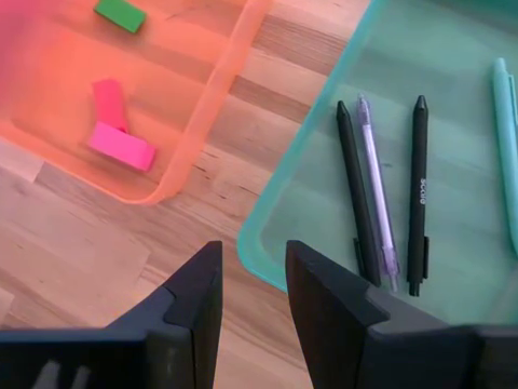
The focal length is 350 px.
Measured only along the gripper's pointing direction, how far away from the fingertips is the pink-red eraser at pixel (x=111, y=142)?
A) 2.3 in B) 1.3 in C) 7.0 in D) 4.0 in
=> C) 7.0 in
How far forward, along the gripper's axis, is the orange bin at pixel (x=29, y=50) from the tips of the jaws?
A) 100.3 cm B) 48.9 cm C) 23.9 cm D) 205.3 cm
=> C) 23.9 cm
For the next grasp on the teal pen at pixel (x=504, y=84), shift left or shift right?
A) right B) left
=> A) right
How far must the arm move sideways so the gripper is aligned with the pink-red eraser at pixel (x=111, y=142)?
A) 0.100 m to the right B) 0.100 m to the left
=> B) 0.100 m to the left
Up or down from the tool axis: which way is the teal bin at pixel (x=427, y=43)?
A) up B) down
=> A) up
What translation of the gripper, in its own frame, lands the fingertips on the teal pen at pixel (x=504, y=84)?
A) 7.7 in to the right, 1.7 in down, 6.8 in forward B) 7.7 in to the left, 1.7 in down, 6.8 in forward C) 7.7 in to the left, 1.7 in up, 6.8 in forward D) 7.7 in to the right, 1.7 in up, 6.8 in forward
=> D) 7.7 in to the right, 1.7 in up, 6.8 in forward
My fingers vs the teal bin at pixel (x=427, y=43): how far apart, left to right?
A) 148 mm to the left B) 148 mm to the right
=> B) 148 mm to the right
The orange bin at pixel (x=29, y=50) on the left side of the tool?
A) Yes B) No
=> A) Yes
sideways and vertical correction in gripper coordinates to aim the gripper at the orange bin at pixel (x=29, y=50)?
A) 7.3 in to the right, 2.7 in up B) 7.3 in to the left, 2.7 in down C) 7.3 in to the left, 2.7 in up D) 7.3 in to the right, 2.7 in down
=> C) 7.3 in to the left, 2.7 in up
